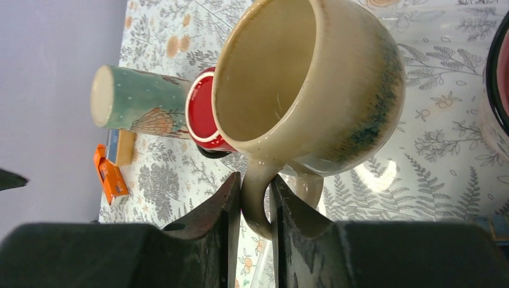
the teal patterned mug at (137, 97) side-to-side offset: Left: 13.8 centimeters.
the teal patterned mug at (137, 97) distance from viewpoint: 30.0 centimeters.
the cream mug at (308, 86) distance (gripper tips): 6.9 centimeters.
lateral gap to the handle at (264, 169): Right: 0.4 centimeters.
